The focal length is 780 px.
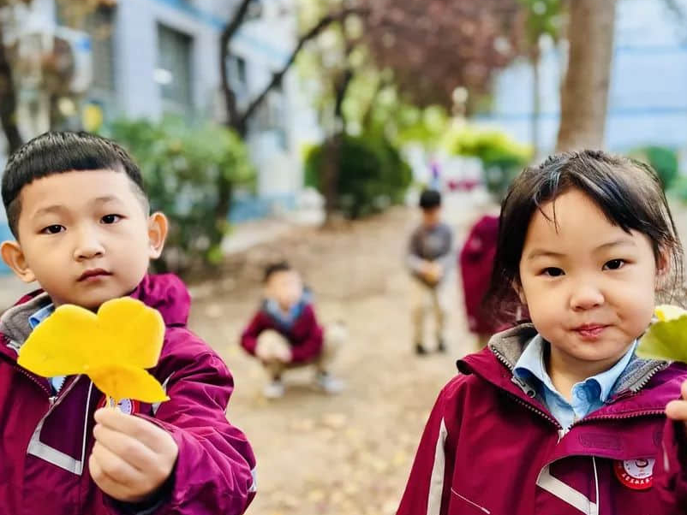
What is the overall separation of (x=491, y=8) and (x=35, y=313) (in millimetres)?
14629

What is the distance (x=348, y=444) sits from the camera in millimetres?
4716

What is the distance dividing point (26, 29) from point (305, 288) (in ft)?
14.6

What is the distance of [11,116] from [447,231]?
13.1 ft

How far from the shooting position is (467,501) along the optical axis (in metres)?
1.36

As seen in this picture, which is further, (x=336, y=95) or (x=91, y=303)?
(x=336, y=95)

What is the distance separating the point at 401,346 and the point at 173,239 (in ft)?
10.4

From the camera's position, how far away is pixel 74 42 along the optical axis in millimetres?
9352

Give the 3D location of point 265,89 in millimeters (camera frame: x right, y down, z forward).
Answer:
(-1135, -2472, 11508)

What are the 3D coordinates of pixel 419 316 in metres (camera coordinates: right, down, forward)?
(0.66, 0.51, 6.73)

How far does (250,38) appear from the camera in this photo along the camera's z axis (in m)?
19.2

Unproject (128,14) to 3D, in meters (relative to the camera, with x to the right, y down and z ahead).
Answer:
(-3.47, -3.93, 12.73)

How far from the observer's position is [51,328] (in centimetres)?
107

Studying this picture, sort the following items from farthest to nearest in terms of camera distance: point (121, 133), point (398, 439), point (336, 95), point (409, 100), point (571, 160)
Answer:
1. point (409, 100)
2. point (336, 95)
3. point (121, 133)
4. point (398, 439)
5. point (571, 160)

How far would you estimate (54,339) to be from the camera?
1075mm

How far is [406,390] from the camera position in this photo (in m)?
5.76

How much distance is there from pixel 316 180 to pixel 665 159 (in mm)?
11314

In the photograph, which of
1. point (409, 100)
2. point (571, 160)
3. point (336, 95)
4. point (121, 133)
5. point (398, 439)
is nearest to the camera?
point (571, 160)

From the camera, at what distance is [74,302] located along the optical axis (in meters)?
1.47

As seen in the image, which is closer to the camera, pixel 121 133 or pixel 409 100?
pixel 121 133

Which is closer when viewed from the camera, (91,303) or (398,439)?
(91,303)

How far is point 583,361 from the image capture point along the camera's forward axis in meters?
1.39

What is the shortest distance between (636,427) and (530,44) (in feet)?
41.1
